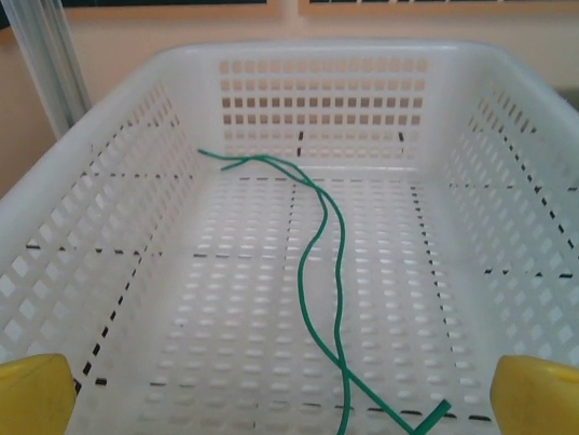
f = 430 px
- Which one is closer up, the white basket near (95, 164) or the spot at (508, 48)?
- The white basket near (95, 164) is closer.
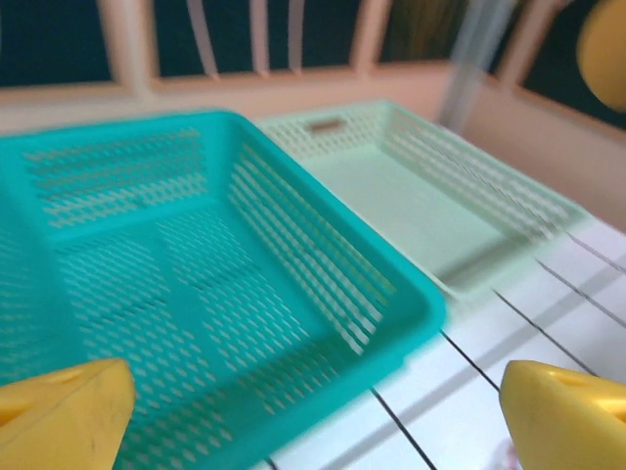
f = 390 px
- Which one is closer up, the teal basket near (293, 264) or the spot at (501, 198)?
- The teal basket near (293, 264) is closer.
